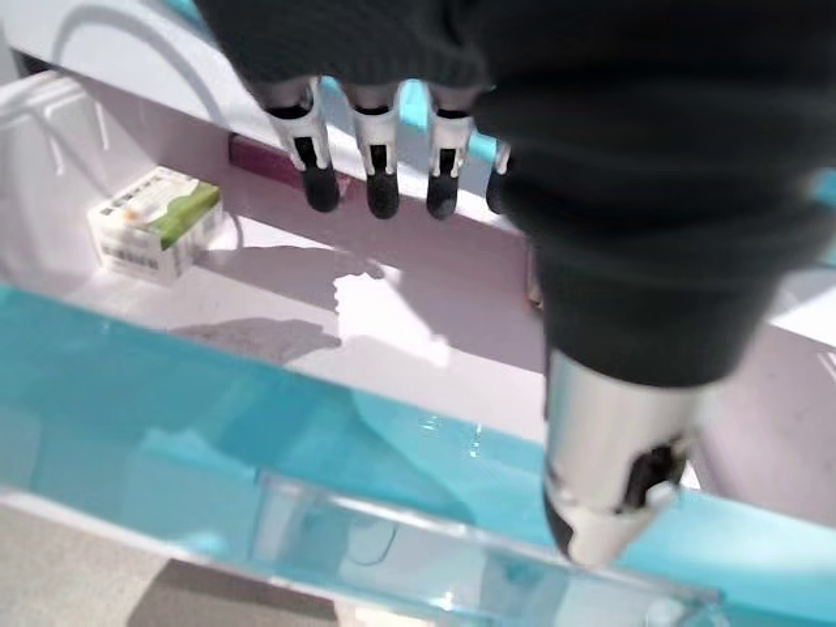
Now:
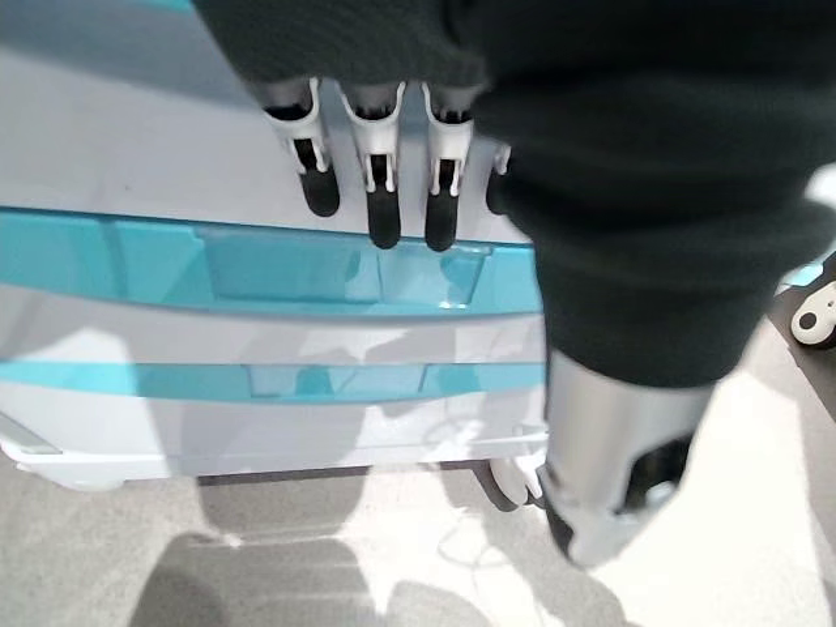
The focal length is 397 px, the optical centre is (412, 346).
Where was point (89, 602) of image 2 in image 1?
[105, 591]
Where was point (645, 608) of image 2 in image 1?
out of view
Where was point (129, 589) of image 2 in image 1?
[139, 590]
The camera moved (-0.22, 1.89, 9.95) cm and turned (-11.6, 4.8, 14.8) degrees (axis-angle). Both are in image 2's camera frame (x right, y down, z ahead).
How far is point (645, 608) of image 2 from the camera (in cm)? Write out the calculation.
In image 1: out of view, so can't triangulate
Depth: about 51.6 cm
